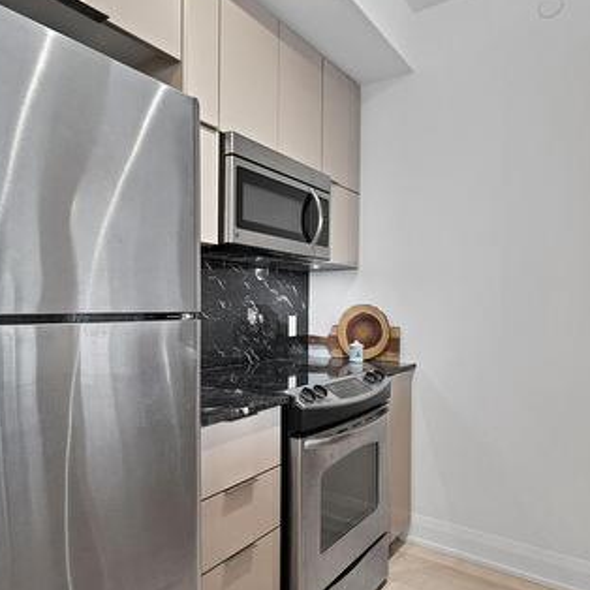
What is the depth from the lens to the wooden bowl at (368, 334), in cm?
268.8
